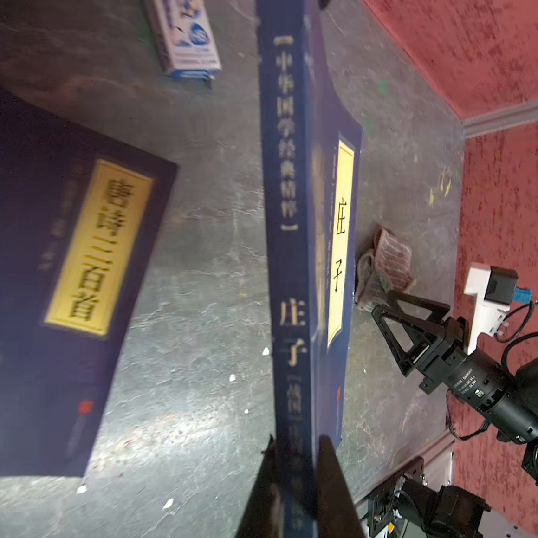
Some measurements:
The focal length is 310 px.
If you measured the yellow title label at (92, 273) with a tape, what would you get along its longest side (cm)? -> 9.2 centimetres
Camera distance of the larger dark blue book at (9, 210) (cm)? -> 16.5 centimetres
